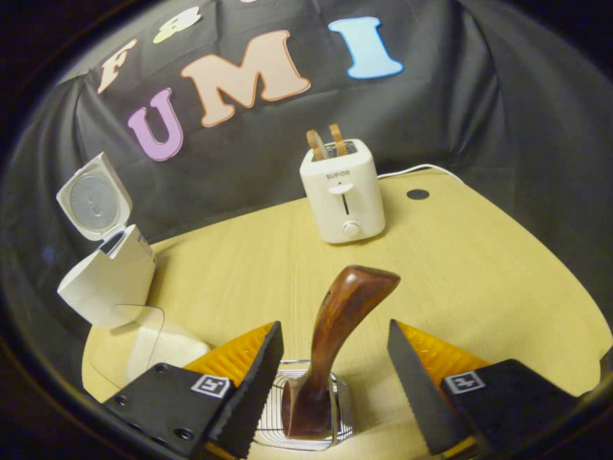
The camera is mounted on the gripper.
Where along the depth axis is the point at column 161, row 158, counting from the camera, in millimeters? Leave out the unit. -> 682
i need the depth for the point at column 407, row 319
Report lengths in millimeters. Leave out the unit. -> 244
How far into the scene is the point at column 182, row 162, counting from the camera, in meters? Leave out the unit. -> 0.69
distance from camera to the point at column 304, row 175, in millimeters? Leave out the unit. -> 348
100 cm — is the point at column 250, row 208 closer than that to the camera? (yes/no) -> Yes.
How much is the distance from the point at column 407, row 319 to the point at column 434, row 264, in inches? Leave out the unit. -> 5
